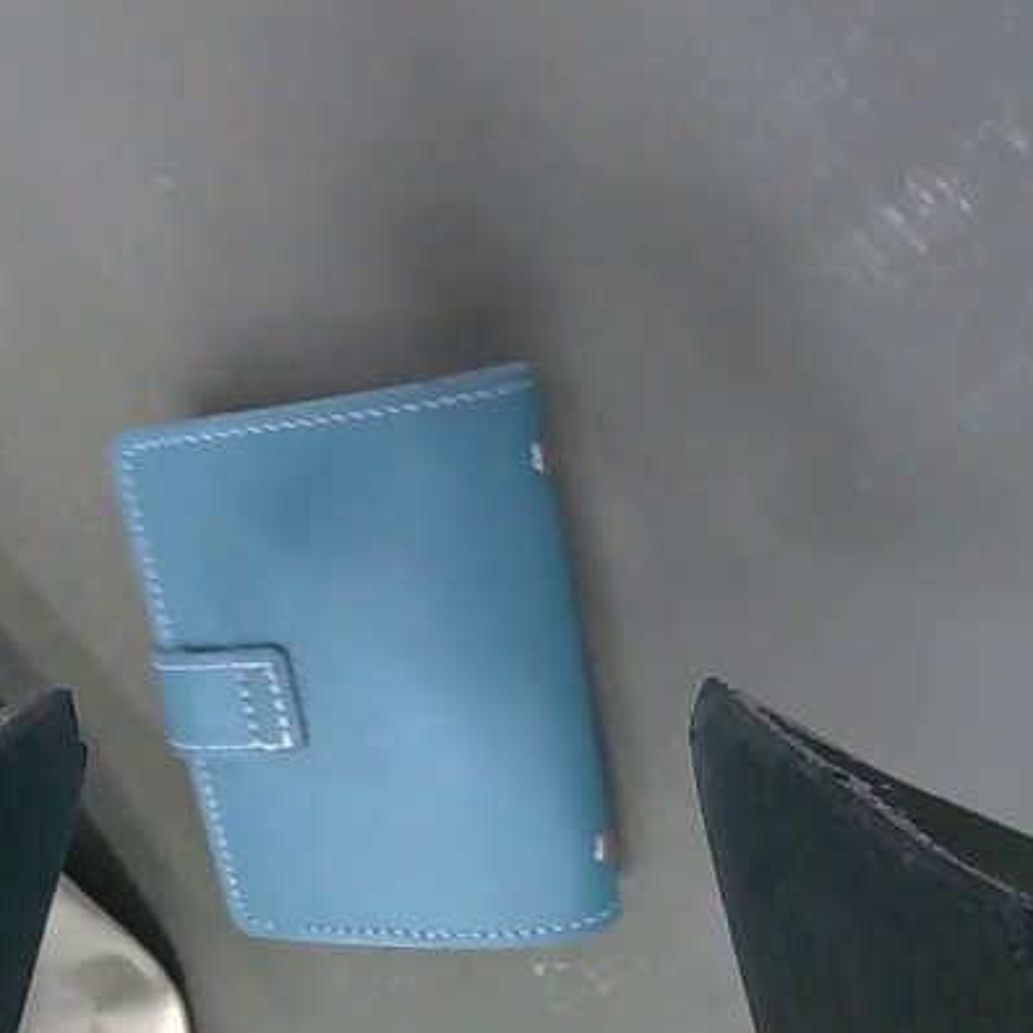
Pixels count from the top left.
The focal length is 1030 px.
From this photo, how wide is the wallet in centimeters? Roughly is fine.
8
